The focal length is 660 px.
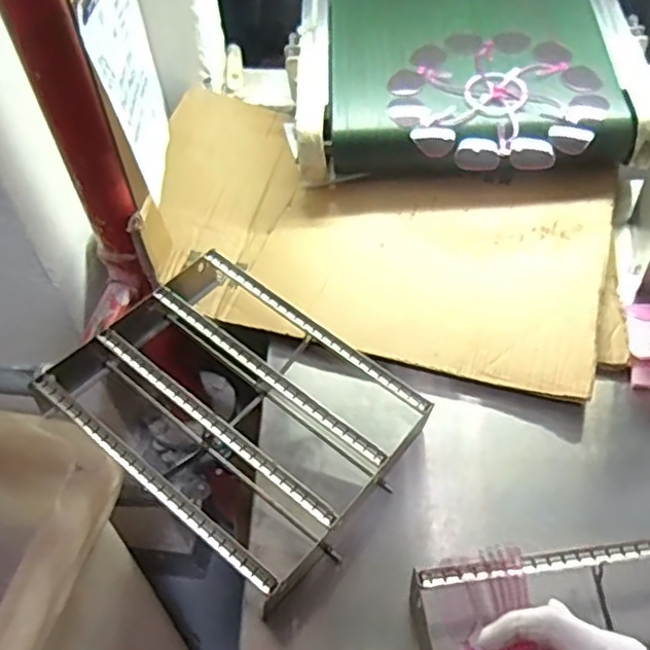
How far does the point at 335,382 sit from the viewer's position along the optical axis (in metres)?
0.735

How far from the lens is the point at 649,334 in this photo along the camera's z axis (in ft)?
2.475

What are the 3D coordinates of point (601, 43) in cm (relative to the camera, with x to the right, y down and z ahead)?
(40.5, -41.2, 96.8)

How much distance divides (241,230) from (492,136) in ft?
1.174

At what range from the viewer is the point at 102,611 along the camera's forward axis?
72.0cm

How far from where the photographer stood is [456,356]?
2.404 ft

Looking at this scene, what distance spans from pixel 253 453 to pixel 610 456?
14.19 inches

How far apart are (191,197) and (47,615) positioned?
1.824ft

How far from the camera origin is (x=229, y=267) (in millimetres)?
727

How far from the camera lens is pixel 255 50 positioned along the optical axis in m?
1.138

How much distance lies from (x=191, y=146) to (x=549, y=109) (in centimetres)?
49.9

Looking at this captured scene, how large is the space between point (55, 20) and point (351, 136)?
418 millimetres

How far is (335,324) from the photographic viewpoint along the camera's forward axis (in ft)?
2.528

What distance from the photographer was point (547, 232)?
859 mm

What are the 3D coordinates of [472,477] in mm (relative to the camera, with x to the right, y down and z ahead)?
(148, 154, 664)

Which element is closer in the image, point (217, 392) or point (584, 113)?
point (584, 113)

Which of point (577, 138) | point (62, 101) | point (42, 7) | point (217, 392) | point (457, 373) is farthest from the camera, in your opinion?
point (217, 392)

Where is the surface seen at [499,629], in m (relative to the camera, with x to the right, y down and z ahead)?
(0.112, 0.196, 0.424)

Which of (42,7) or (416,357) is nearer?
(42,7)

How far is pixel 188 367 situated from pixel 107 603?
0.383m

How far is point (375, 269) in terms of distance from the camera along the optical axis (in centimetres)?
83.5

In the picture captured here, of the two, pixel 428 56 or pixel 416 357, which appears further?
pixel 428 56

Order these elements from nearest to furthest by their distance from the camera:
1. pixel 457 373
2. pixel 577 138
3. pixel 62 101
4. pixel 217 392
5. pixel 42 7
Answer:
pixel 42 7
pixel 62 101
pixel 457 373
pixel 577 138
pixel 217 392
